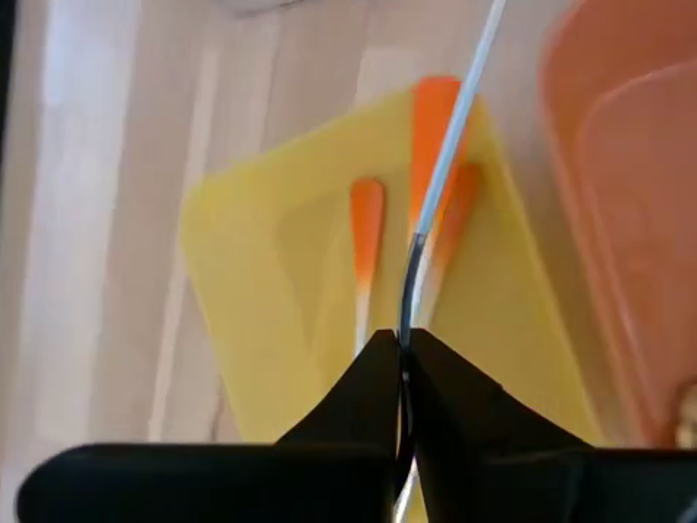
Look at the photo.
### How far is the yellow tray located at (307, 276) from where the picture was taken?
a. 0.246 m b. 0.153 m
a

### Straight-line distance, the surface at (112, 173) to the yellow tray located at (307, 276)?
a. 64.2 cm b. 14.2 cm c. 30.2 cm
b

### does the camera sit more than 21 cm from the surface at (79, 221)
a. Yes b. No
a

